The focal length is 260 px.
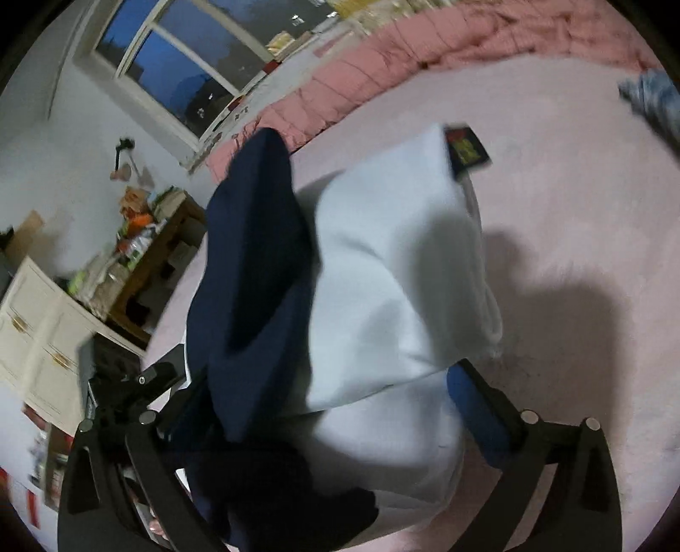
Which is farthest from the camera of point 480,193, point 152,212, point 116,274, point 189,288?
point 152,212

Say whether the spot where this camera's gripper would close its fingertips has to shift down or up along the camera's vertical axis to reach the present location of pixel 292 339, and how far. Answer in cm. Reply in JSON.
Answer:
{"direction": "up", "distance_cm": 1.9}

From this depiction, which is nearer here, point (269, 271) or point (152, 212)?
point (269, 271)

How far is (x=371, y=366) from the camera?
0.081m

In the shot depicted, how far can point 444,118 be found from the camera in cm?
31.6

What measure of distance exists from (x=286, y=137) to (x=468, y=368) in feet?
3.048

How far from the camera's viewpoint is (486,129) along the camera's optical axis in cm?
23.7

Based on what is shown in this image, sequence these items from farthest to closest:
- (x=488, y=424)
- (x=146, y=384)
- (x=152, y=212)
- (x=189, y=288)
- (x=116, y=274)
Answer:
(x=152, y=212) > (x=116, y=274) > (x=189, y=288) > (x=146, y=384) > (x=488, y=424)

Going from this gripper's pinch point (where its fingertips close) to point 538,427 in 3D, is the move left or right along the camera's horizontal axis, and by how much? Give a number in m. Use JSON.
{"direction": "right", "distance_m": 0.061}

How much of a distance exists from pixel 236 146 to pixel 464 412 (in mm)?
1046

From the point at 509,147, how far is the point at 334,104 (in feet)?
2.301

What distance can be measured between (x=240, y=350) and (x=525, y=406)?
0.129 meters

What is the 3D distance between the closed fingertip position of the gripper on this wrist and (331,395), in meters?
0.046

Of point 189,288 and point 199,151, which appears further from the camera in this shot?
point 199,151

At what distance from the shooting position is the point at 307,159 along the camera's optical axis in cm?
64.6

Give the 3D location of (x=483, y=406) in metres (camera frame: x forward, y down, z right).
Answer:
(0.073, 0.041, 0.049)

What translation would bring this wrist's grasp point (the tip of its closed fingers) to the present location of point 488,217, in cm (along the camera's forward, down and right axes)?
(4.5, -9.0, 11.4)

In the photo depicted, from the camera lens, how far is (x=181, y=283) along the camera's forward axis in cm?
83.7

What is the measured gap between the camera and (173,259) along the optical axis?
1.513 metres

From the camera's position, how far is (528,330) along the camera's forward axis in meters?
0.111

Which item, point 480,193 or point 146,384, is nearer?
point 146,384

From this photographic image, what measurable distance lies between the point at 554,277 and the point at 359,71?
85.5 cm

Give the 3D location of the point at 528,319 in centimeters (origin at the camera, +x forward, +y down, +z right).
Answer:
(11.4, 1.8, 10.3)

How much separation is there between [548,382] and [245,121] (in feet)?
4.664

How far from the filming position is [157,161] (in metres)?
1.228

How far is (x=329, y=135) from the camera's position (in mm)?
676

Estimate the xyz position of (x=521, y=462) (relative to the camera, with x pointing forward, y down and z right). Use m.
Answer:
(0.045, 0.047, 0.049)
